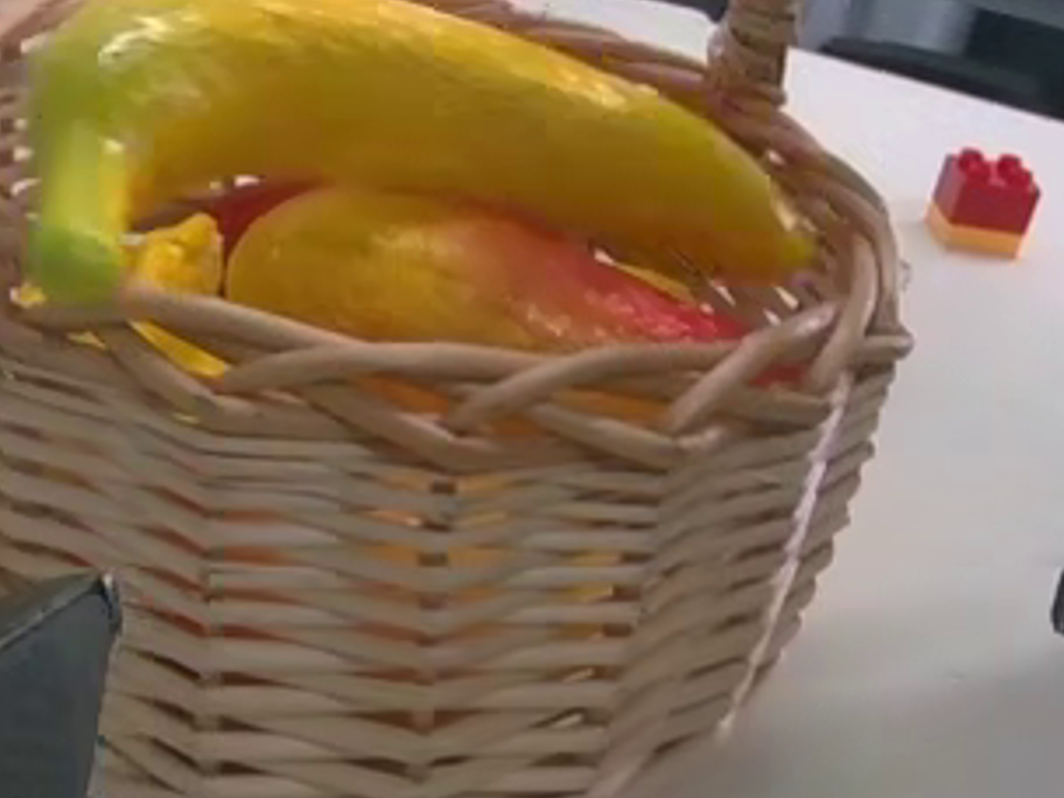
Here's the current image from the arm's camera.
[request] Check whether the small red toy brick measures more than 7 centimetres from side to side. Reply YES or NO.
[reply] NO
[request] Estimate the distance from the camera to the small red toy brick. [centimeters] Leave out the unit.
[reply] 55.4
